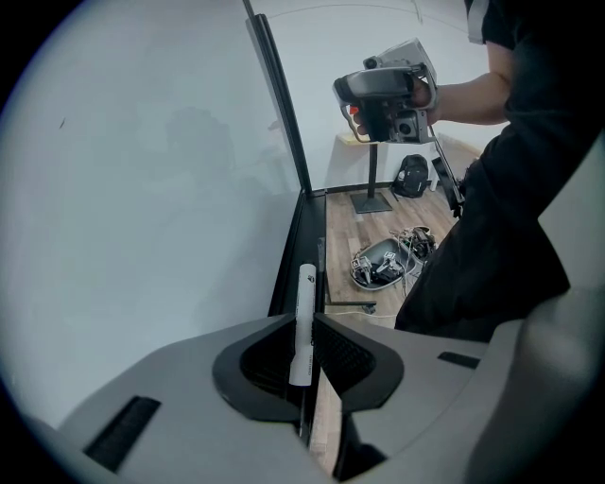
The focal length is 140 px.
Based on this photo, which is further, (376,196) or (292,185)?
(376,196)

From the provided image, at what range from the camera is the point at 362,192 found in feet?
5.459

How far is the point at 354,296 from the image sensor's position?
0.911m

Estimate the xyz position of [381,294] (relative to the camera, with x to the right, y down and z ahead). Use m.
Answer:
(0.536, 0.348, 0.870)

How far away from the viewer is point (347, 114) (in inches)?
5.49

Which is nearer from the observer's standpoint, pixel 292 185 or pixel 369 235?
pixel 292 185

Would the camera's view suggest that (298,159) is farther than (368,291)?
No

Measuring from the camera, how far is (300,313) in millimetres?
112

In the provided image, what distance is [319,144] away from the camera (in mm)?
1376

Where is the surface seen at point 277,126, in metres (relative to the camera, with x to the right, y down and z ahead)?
(-0.036, -0.168, 0.169)

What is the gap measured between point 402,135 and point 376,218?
135.2 cm

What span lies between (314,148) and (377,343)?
1.754 m

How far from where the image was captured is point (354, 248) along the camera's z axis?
3.871 feet

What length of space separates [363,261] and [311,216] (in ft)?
2.768

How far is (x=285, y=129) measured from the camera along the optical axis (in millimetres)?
193

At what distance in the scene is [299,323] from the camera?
109mm

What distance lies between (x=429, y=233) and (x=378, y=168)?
106.5cm

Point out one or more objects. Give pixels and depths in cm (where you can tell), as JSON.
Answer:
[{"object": "black ledge", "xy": [290, 275]}, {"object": "white whiteboard marker", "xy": [302, 322], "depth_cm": 11.0}]
